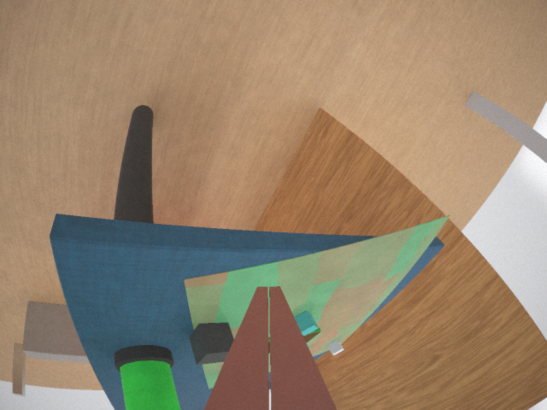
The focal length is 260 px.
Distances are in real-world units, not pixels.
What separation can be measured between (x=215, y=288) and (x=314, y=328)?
21.1cm

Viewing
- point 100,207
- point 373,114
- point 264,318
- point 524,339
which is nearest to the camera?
point 264,318

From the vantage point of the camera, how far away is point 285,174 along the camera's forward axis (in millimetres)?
1414

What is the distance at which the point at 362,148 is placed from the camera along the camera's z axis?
98.3cm

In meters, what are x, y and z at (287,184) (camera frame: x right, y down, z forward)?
(0.074, -0.106, 1.385)

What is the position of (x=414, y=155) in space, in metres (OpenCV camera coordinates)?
(1.061, -0.377, 1.772)

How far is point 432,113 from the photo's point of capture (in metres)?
1.547

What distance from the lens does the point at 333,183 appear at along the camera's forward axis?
110.4cm

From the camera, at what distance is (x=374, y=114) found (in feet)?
4.513

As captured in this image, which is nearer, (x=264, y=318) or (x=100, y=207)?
(x=264, y=318)

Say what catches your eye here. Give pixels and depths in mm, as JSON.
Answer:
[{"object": "cube", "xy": [211, 342], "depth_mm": 279}, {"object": "block", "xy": [306, 323], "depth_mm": 375}]

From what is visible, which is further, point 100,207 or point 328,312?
point 100,207

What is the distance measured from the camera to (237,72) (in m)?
0.967

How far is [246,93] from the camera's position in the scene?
41.19 inches

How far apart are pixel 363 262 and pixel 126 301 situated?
301 mm

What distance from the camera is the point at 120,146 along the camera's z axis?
0.969 metres

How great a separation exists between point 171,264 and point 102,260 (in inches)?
2.30

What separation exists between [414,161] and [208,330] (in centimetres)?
200.3
